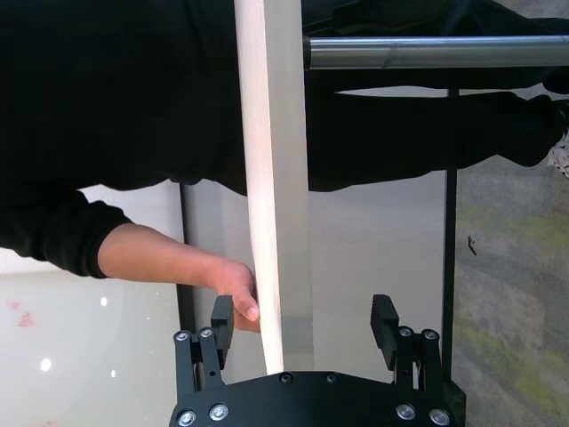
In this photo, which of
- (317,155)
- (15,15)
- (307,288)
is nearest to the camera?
(307,288)

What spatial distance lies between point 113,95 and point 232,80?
178 mm

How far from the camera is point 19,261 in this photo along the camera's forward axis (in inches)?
44.51

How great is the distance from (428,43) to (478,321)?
1.179m

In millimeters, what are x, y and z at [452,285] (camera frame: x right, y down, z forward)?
(669, 265, 1352)

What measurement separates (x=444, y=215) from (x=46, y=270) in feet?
4.695

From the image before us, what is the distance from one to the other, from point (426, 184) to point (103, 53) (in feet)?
3.750

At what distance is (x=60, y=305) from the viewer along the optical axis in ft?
3.866

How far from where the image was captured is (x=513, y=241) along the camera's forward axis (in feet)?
3.393

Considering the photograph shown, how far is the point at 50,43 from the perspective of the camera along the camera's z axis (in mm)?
454

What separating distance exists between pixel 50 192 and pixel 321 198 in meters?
0.867

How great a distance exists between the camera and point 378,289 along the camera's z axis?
1.335m

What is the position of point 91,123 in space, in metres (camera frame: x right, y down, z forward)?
(-0.275, -0.136, 0.503)

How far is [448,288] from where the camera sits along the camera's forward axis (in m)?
1.360

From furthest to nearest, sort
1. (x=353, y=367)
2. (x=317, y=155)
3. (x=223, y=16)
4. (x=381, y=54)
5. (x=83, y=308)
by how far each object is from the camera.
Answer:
(x=353, y=367), (x=83, y=308), (x=317, y=155), (x=223, y=16), (x=381, y=54)

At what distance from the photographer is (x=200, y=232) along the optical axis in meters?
1.206

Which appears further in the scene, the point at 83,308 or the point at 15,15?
the point at 83,308

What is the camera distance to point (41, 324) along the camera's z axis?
118.0cm

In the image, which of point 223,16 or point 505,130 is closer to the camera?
point 223,16

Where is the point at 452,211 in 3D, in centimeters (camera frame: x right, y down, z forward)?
(65.1, -2.2, 131.0)

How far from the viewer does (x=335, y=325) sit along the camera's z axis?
133.1cm

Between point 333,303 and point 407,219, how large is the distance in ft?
1.384

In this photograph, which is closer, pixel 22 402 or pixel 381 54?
pixel 381 54
